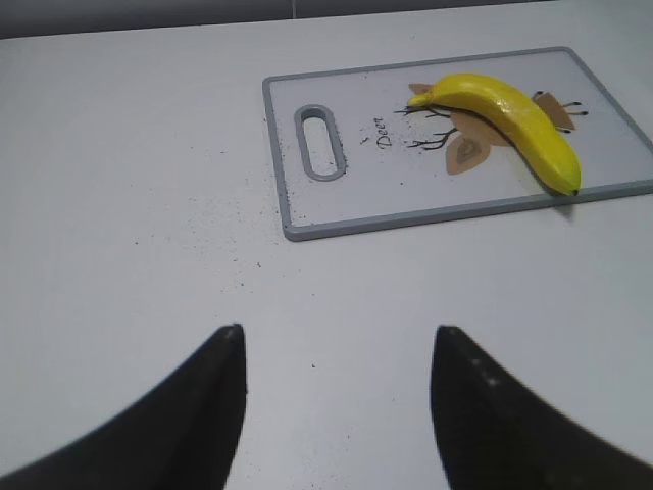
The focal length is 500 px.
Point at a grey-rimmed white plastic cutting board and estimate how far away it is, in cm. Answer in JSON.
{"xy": [391, 184], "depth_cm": 45.8}
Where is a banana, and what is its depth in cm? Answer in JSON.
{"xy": [482, 94], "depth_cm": 49.2}
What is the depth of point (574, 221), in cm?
44.0
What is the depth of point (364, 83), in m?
0.553
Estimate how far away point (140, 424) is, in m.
0.077
